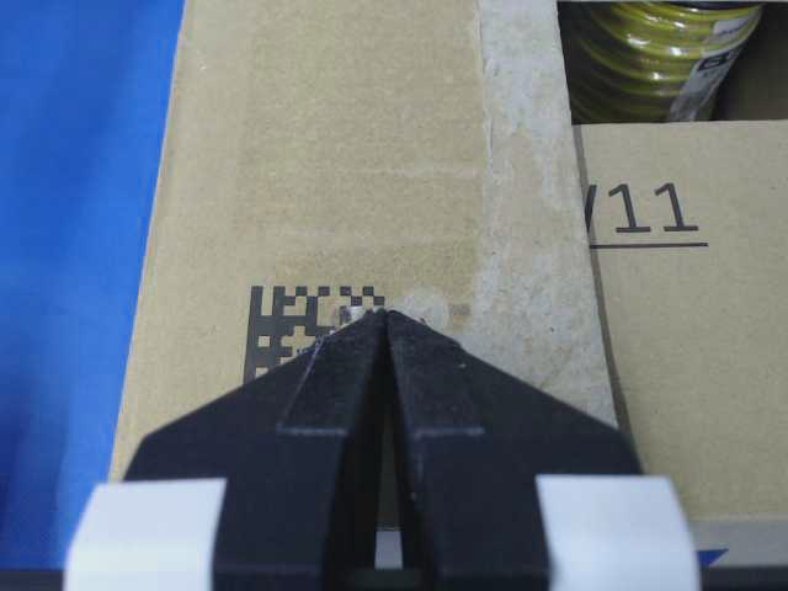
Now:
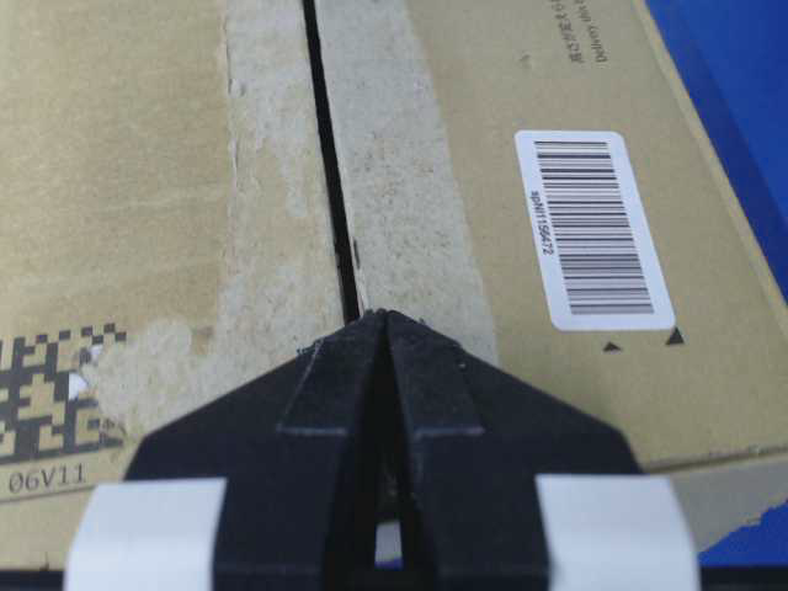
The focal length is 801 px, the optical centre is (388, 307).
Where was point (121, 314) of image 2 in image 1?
[378, 279]
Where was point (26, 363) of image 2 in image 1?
[287, 313]
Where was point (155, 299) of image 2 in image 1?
[412, 269]
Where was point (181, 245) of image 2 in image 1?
[436, 218]
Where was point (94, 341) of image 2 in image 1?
[352, 301]
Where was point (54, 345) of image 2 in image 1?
[314, 299]
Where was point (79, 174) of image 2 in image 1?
[334, 131]
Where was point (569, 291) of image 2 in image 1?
out of view
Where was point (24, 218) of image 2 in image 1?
[279, 168]
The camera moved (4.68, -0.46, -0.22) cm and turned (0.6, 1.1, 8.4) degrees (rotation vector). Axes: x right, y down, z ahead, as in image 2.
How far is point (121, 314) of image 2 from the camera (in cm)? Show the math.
Match in image 1: (378, 279)
Lens distortion: small
Without the rotation = (378, 279) rotated by (-0.6, -1.1, -8.4) degrees = (359, 290)
Shift in x = 359 - 121 = 238 px
Pixels from centre = 359 - 388 = -29 px
Depth = (focal length · move right - pixels from centre · move ahead) / shift = (801 · 4.68 - (-29) · (-0.22)) / 238 = (3748.68 - 6.38) / 238 = 3742.3 / 238 = 15.7 cm
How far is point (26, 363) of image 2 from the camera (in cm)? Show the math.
Match in image 1: (287, 313)
Lens distortion: small
Without the rotation = (287, 313) rotated by (-0.6, -1.1, -8.4) degrees = (274, 337)
Shift in x = 274 - 26 = 248 px
Pixels from centre = 274 - 388 = -114 px
Depth = (focal length · move right - pixels from centre · move ahead) / shift = (801 · 4.68 - (-114) · (-0.22)) / 248 = (3748.68 - 25.08) / 248 = 3723.6 / 248 = 15.0 cm
